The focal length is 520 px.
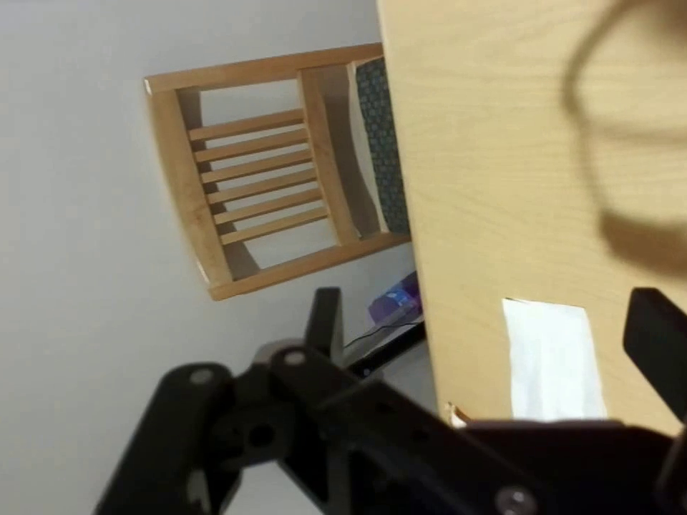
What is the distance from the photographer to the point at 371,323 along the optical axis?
4.672ft

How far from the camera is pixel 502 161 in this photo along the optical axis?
0.48 m

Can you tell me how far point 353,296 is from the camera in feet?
4.55

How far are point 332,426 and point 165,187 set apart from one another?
3.539 feet

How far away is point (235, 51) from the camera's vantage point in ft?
3.64

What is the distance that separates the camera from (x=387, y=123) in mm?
1073

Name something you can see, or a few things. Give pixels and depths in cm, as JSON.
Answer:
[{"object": "chair", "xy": [265, 177], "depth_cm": 119.4}, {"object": "white napkin", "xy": [555, 357], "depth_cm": 50.2}]

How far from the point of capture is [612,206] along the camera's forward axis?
0.40 meters

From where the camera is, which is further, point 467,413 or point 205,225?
point 205,225

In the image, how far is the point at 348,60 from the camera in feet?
3.91

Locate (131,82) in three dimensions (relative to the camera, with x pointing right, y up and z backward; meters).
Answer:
(-0.399, 0.332, -1.038)

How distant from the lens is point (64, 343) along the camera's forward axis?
1.07 meters

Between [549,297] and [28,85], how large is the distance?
0.95 metres

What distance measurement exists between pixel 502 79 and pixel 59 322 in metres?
0.95

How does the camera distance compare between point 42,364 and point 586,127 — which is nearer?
point 586,127

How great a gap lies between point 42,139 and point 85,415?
1.779 ft

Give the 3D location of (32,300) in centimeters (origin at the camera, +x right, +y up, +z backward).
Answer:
(-57.2, -7.9, -102.9)

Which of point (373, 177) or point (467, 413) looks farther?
point (373, 177)
